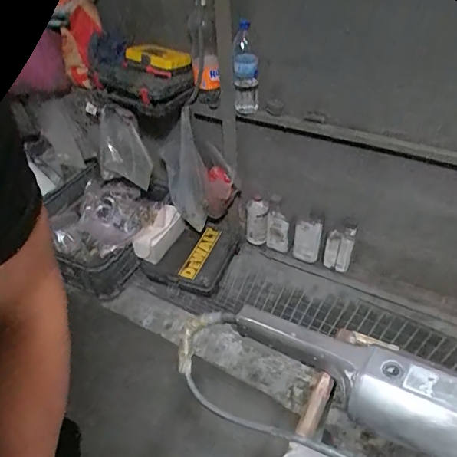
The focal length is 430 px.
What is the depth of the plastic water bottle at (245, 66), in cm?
124.8
